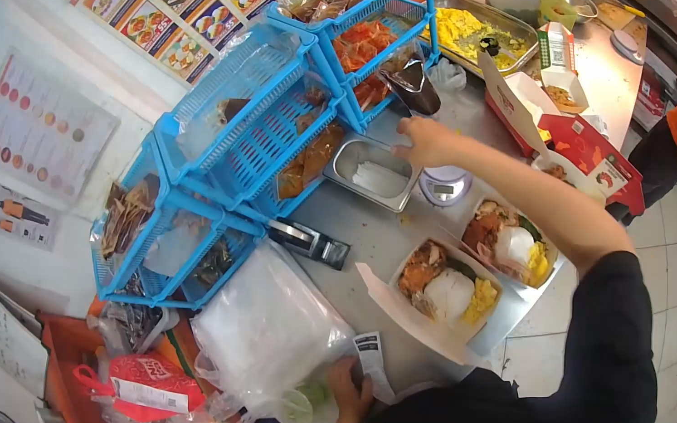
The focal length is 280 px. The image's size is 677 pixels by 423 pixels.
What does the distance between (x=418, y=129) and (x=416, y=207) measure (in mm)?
241

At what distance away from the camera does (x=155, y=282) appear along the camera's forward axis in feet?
2.046

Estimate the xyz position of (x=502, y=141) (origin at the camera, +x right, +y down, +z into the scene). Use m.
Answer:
(0.369, -0.158, 0.538)

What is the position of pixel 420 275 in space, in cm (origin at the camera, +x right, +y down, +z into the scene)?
(14.5, 11.4, 47.1)

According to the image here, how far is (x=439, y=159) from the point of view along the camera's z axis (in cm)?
32.3

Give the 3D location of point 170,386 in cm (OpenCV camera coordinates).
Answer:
(-45.1, 46.0, 53.0)

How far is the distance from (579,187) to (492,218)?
227 mm

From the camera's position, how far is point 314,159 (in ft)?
2.131

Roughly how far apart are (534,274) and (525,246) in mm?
56

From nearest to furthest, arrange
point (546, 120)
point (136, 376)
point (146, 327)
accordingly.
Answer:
point (546, 120) → point (136, 376) → point (146, 327)

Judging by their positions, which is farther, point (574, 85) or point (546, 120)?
point (574, 85)

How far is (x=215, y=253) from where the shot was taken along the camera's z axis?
68.1cm

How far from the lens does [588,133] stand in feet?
1.047

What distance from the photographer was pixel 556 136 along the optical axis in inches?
15.92

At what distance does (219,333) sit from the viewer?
1.843 ft

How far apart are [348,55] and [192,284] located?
2.331 feet

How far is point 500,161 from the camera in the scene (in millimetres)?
272

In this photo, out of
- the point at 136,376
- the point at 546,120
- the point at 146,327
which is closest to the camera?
the point at 546,120

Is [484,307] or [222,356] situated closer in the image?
[484,307]

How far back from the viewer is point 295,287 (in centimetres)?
53.6

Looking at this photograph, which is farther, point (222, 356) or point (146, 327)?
point (146, 327)

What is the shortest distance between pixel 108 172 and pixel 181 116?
8.01 inches

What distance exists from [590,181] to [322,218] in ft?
1.992
